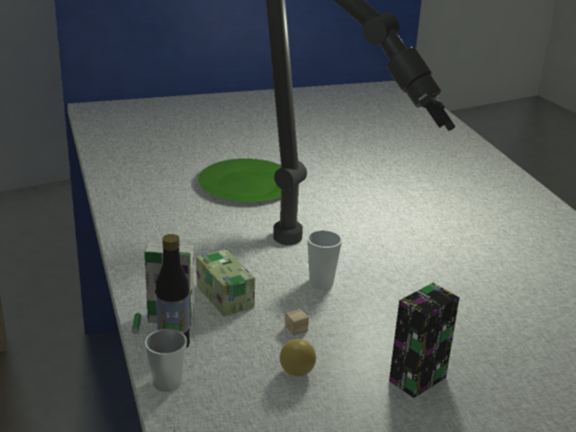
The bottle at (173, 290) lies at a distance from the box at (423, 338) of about 0.4 m.
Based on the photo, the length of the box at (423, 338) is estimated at 0.2 m.
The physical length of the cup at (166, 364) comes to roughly 0.1 m.
